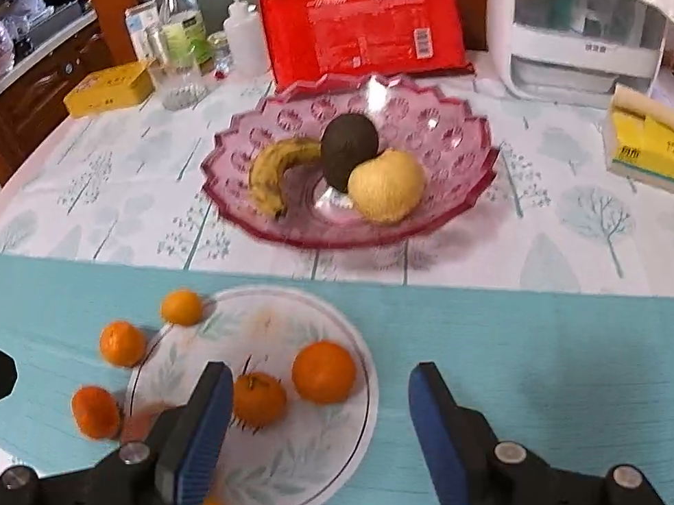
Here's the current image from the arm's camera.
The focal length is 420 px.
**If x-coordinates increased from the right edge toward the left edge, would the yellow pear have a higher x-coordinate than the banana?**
no

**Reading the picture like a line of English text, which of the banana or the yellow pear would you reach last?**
the yellow pear

